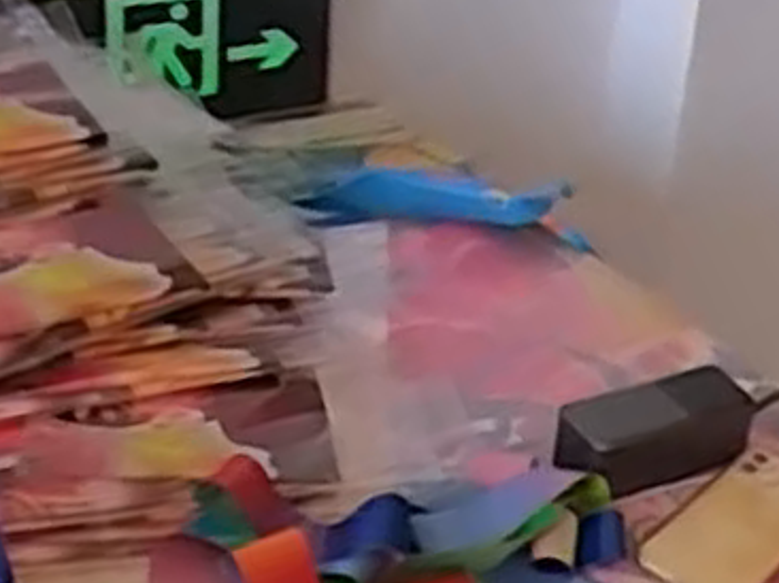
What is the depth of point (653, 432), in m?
0.956
